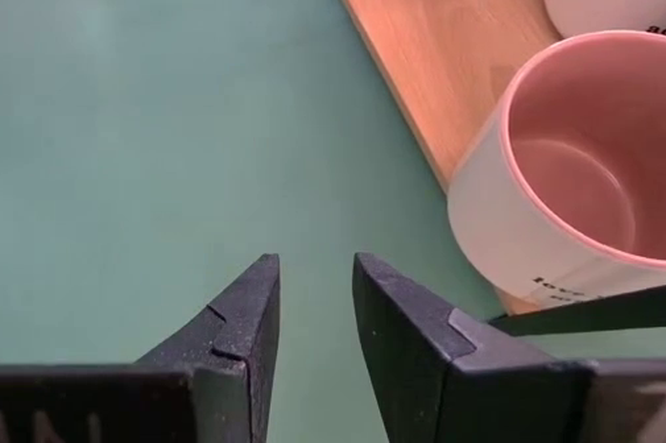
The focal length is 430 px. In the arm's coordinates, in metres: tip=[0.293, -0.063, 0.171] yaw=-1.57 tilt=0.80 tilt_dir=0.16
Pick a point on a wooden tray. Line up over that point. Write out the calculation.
Wooden tray: pixel (453, 23)
Spot straight below the gripper: (349, 352)
Offset right in the picture ≈ 0.086 m
Offset up in the picture ≈ 0.209 m
Picture right, in the arm's axes = (cos(yaw), sin(yaw)) = (cos(-1.57), sin(-1.57)) = (0.001, -1.000)
Picture up, in the arm's axes = (-sin(yaw), cos(yaw)) = (1.000, 0.001)
Move = offset right × picture right + offset up × picture up = 0.086 × (0.001, -1.000) + 0.209 × (1.000, 0.001) = (0.209, -0.086) m
Target = tip + move = (0.293, -0.063) + (0.209, -0.086) = (0.502, -0.149) m
Distance to move = √(0.209² + (-0.086)²) = 0.226 m
Lined up before moving (within 0.02 m)? 0.226 ≥ 0.02, so no
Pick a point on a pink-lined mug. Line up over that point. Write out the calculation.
Pink-lined mug: pixel (579, 190)
Spot straight below the gripper: (349, 352)
Offset right in the picture ≈ 0.128 m
Offset up in the picture ≈ 0.072 m
Picture right, in the arm's axes = (cos(yaw), sin(yaw)) = (cos(-1.57), sin(-1.57)) = (0.001, -1.000)
Picture up, in the arm's axes = (-sin(yaw), cos(yaw)) = (1.000, 0.001)
Move = offset right × picture right + offset up × picture up = 0.128 × (0.001, -1.000) + 0.072 × (1.000, 0.001) = (0.072, -0.128) m
Target = tip + move = (0.293, -0.063) + (0.072, -0.128) = (0.365, -0.191) m
Distance to move = √(0.072² + (-0.128)²) = 0.147 m
Lined up before moving (within 0.02 m)? 0.147 ≥ 0.02, so no
